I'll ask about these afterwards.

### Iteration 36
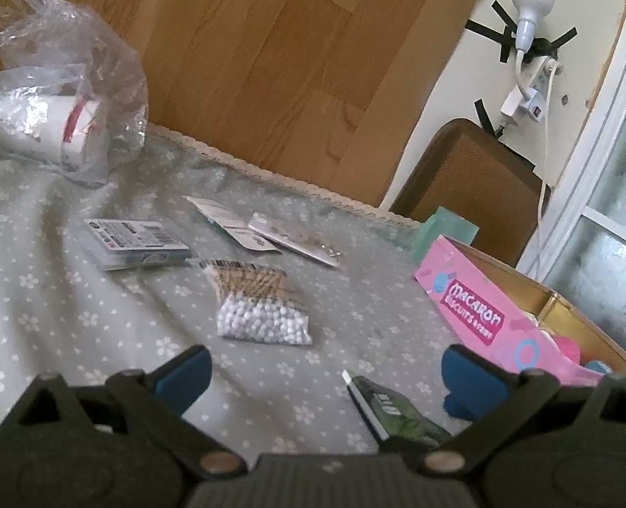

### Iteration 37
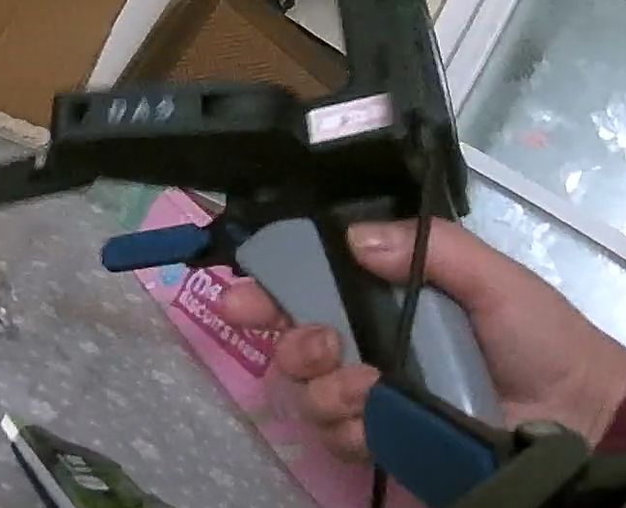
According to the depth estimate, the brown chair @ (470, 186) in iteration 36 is 61.2 centimetres from the camera.
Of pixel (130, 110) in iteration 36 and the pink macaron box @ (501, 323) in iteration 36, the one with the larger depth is pixel (130, 110) in iteration 36.
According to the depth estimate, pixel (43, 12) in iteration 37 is 53.4 centimetres from the camera.
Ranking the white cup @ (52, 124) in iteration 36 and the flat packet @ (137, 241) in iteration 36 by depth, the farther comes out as the white cup.
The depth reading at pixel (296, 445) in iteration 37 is 37.2 centimetres.
